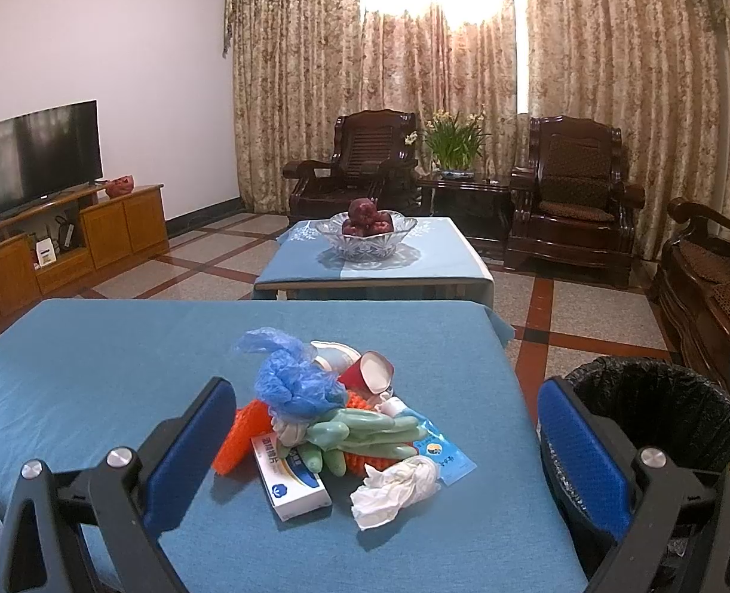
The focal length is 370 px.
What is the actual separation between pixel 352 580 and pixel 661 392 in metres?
0.507

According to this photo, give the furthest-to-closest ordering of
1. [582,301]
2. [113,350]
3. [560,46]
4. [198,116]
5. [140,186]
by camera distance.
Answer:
[198,116] > [140,186] > [560,46] > [582,301] > [113,350]

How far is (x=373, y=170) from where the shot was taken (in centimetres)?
231.6

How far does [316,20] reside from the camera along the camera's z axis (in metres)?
2.810

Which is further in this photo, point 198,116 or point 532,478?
point 198,116

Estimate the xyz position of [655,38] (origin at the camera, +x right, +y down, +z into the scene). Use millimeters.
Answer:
(2157, -1938, 1570)

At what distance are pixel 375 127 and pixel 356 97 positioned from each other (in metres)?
0.442

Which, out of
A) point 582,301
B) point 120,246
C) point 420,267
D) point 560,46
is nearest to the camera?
point 420,267

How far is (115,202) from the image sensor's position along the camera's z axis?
235.8 cm

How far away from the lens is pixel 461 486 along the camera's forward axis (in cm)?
34.6

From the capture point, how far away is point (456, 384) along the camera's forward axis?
0.502 meters

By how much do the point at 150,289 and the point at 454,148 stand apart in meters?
2.222

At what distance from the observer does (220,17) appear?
3056 mm

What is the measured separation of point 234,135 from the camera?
3.807m

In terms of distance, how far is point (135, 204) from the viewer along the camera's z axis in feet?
8.336

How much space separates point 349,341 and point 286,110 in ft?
11.386

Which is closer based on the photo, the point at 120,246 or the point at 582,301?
the point at 582,301

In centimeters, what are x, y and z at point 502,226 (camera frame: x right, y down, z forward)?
(88.4, -45.4, 223.3)

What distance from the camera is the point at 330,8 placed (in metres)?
2.699

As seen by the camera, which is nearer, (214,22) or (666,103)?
(666,103)

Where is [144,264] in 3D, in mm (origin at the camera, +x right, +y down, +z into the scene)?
(-1825, -245, 2632)

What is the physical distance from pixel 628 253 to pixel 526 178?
77.1cm
